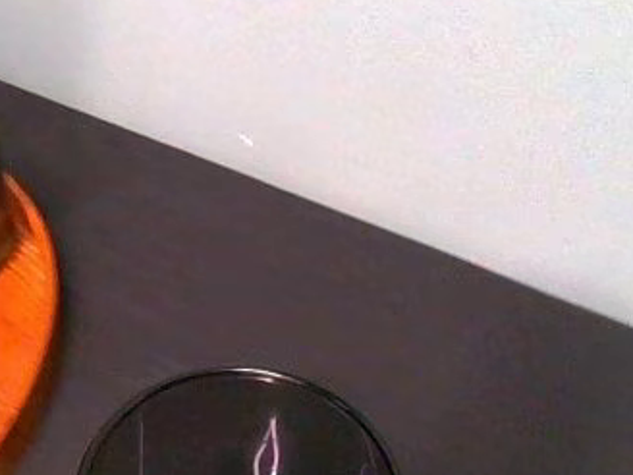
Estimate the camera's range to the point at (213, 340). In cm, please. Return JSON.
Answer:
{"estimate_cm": 30.7}
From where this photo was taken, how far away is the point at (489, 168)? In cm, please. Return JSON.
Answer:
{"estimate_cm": 35.4}
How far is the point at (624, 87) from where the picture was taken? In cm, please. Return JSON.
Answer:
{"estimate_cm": 31.3}
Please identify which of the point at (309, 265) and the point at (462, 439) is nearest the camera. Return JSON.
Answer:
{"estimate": "point at (462, 439)"}
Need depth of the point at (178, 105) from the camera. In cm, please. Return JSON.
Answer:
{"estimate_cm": 42.4}
